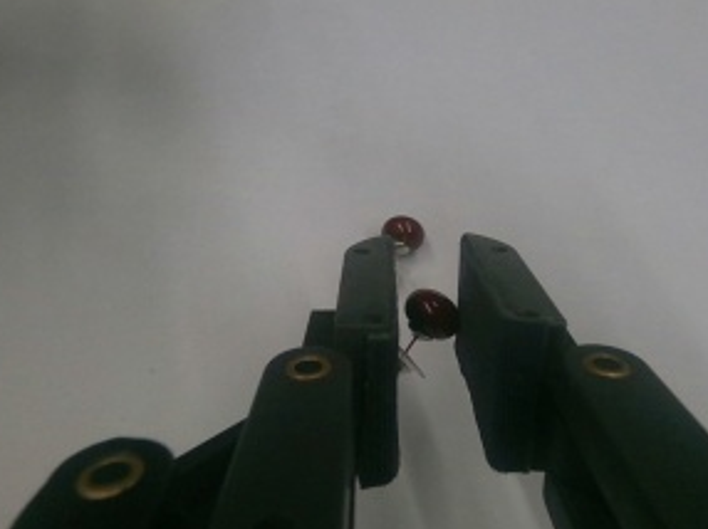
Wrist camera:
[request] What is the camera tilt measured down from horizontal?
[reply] 60 deg
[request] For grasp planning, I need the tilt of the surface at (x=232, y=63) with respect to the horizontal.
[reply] 0 deg
